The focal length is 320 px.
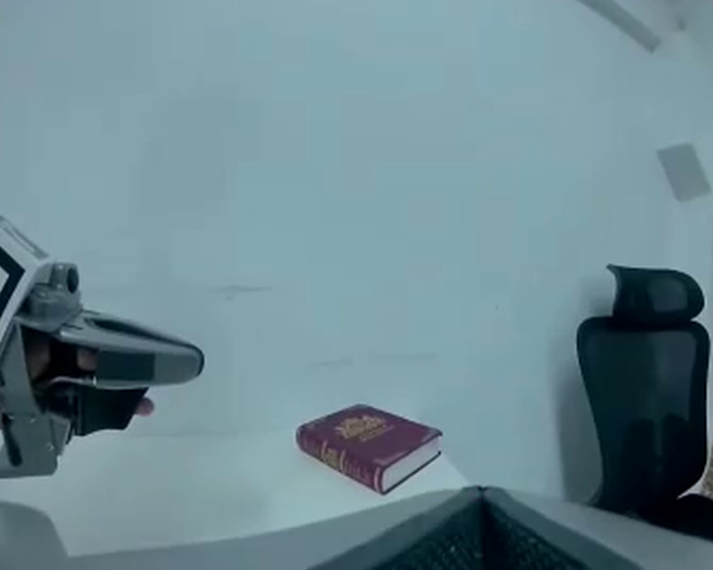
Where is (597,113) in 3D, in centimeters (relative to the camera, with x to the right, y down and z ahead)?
(72.1, -60.4, 80.4)

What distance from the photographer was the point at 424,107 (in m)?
0.73

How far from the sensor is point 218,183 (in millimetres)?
686

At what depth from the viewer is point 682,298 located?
596 mm

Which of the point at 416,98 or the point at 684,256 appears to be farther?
the point at 684,256

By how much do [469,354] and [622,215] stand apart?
0.72 meters

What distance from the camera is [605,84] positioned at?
0.81 m

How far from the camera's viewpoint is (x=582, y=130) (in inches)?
31.34

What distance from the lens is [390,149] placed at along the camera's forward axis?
72.7 cm

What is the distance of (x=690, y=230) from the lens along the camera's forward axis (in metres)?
0.80

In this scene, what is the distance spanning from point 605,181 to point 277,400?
1.12 meters

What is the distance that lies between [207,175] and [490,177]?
639 mm

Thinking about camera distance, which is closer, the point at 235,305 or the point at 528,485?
the point at 235,305

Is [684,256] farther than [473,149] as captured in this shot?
Yes

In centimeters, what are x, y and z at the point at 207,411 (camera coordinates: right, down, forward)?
(-32.8, 25.2, 67.4)

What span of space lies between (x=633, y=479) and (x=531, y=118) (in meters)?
1.05

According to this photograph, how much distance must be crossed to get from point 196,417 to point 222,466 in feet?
0.55

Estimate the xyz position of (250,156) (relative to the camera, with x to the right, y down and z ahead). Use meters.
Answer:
(-0.229, -0.264, 0.693)

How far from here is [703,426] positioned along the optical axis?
0.52 m

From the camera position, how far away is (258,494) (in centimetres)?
46.0

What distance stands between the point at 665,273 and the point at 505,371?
571mm
